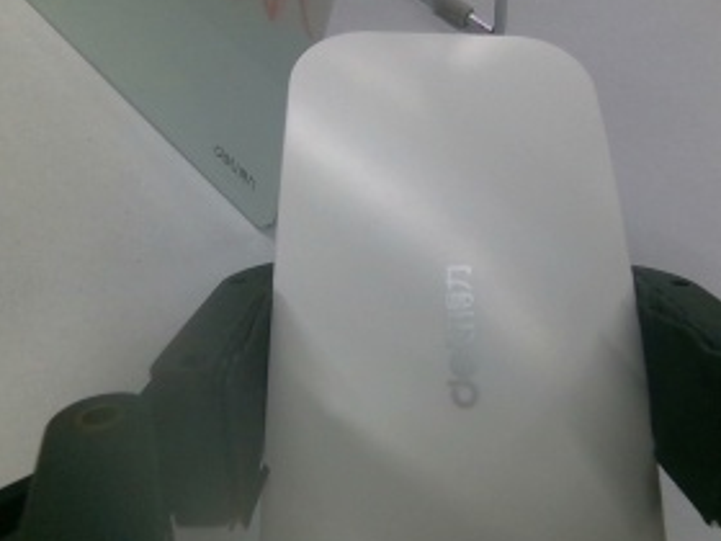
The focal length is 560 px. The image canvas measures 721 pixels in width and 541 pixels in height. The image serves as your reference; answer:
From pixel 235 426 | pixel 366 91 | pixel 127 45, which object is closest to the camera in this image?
pixel 235 426

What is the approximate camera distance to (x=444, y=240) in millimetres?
88

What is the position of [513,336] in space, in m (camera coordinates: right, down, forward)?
(0.023, 0.010, 0.082)

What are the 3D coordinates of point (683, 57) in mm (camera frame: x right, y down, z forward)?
(152, -100, 251)

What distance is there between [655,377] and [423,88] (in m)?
0.061

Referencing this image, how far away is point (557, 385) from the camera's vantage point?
0.080 m

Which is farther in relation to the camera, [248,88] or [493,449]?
[248,88]

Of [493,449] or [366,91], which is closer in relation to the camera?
[493,449]

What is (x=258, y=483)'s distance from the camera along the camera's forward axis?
0.081 metres

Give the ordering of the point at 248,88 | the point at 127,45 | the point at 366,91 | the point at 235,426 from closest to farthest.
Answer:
1. the point at 235,426
2. the point at 366,91
3. the point at 248,88
4. the point at 127,45

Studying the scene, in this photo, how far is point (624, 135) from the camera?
22.3cm

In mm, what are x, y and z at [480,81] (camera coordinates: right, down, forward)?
(22, -34, 100)

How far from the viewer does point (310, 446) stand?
0.264ft

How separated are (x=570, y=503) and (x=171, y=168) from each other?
17.7cm

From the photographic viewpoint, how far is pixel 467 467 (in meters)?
0.076

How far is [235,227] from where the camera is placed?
19.3 centimetres

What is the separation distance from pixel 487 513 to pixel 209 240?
140mm

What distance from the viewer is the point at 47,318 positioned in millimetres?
173

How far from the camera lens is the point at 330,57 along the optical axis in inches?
3.95
